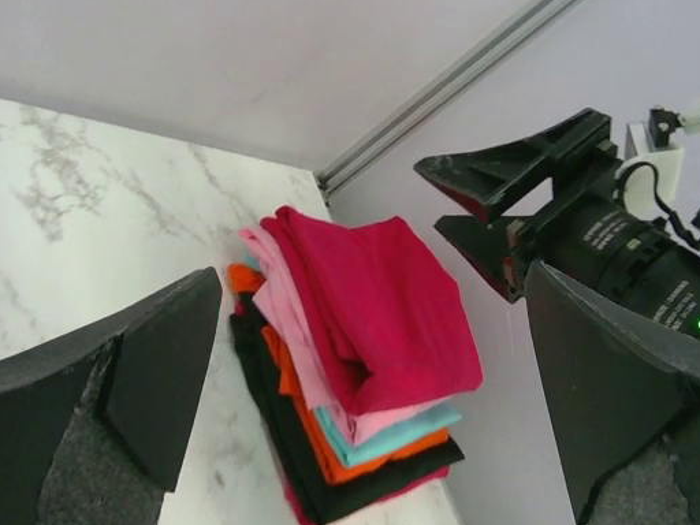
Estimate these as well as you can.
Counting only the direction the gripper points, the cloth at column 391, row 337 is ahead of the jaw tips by 0.141 meters.
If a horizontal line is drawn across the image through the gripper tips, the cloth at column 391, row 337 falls below it.
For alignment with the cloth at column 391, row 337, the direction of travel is right.
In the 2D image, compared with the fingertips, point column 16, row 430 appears lower.
